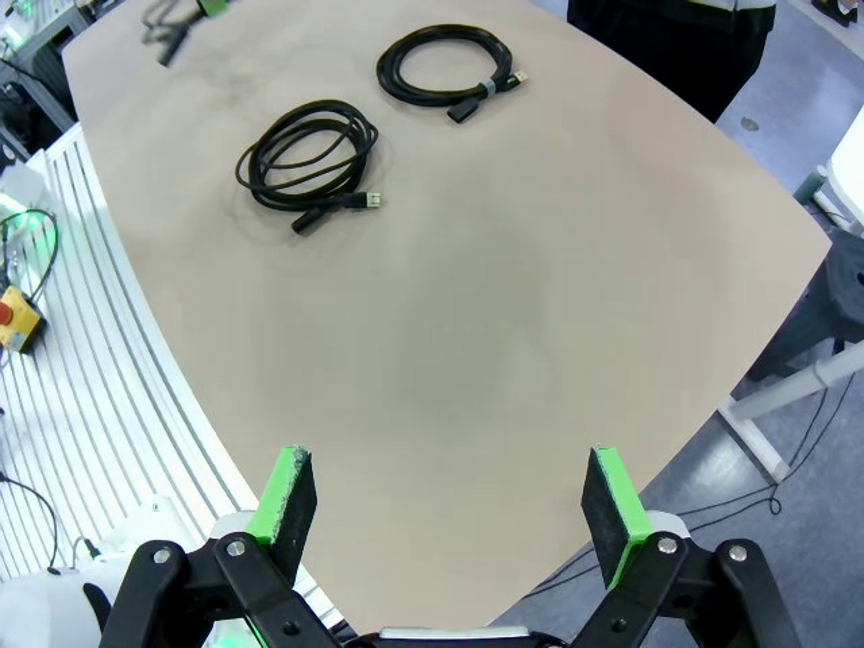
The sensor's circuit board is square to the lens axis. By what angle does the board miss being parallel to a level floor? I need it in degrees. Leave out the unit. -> 21
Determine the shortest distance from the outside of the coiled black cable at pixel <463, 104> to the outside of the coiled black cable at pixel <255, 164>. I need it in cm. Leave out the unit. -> 4.6
